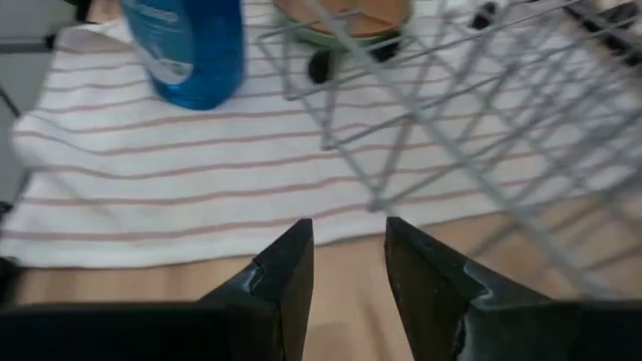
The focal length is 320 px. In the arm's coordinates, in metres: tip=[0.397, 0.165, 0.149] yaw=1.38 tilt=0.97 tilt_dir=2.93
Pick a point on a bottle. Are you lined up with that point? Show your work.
Bottle: at (186, 30)
Where the gripper would land, going straight down: (329, 324)
Gap right in the image ~ -0.126 m
Gap up in the image ~ 0.212 m
Image right, in the arm's axes = (cos(yaw), sin(yaw)) = (cos(1.38), sin(1.38)) = (0.190, 0.982)
Image up, in the arm's axes = (-sin(yaw), cos(yaw)) = (-0.982, 0.190)
Move = gap right * image right + gap up * image up = -0.126 * (0.190, 0.982) + 0.212 * (-0.982, 0.190) = (-0.232, -0.083) m
Target = tip + move = (0.397, 0.165) + (-0.232, -0.083) = (0.165, 0.082) m
Distance to move = sqrt((-0.232)**2 + (-0.083)**2) = 0.246 m
Lined up (within 0.02 m)? 0.246 >= 0.02, so no
